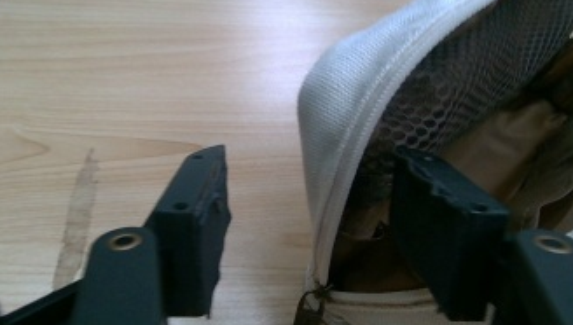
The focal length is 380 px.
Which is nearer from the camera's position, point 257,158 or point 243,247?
point 243,247

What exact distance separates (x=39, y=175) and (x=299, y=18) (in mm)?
208

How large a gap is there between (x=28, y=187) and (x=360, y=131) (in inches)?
6.02

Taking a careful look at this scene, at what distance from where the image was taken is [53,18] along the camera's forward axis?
236 mm

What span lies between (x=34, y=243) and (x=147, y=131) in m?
0.074

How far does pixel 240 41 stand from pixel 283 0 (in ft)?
0.226

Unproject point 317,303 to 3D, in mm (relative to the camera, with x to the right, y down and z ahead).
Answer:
(9, 43, 115)

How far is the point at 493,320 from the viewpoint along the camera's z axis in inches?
2.87

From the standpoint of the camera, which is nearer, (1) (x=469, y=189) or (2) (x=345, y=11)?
(1) (x=469, y=189)

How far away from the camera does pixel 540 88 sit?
13.1cm

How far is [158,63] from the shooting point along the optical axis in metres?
0.228

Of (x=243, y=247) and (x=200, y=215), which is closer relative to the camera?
(x=200, y=215)

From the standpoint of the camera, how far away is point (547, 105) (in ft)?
0.428

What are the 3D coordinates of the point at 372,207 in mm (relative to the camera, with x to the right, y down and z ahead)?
(25, 13, 111)

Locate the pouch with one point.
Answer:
(427,48)

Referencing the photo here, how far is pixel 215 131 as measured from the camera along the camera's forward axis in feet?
0.662

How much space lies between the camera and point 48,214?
156 millimetres

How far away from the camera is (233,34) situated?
0.855 ft
